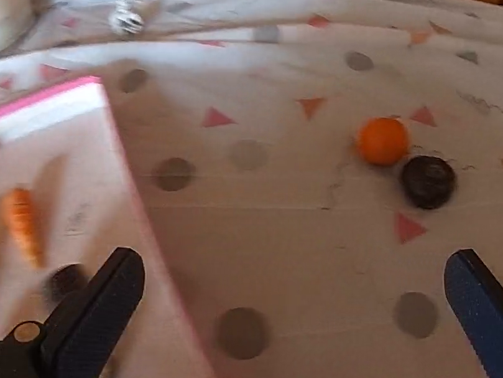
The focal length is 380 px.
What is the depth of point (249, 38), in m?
0.362
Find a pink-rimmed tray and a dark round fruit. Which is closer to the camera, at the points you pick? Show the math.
Pink-rimmed tray: pixel (110, 211), depth ≈ 22.6 cm
Dark round fruit: pixel (428, 182), depth ≈ 25.6 cm
Depths: 22.6 < 25.6
Closer to the camera: pink-rimmed tray
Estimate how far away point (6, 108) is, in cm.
25.0
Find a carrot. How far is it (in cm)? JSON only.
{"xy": [23, 215], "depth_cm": 19.7}
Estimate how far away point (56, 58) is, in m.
0.314
